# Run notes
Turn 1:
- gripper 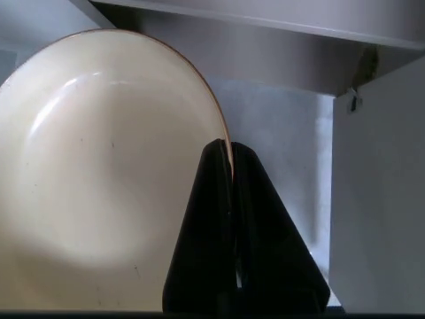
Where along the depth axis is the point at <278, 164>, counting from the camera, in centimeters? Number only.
76.0
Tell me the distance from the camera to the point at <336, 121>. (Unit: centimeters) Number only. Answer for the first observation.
60.3
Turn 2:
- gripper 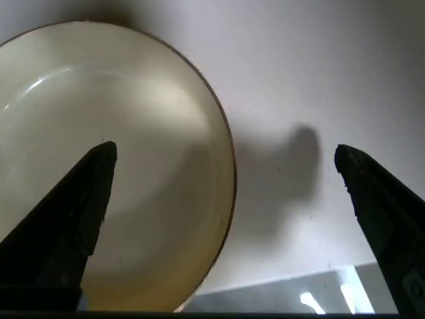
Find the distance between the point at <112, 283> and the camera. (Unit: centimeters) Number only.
15.1
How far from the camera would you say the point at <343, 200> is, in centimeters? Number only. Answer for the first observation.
55.5
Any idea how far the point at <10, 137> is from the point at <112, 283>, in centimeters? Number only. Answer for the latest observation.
10.1
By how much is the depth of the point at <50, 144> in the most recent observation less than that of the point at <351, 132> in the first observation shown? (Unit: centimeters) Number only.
35.9
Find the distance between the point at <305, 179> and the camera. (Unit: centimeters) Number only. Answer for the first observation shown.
75.7
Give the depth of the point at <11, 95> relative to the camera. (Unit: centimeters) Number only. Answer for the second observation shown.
16.3
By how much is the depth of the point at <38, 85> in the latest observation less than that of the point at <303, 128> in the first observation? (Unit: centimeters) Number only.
58.3
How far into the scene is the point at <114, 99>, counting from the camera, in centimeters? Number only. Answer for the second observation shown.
16.6
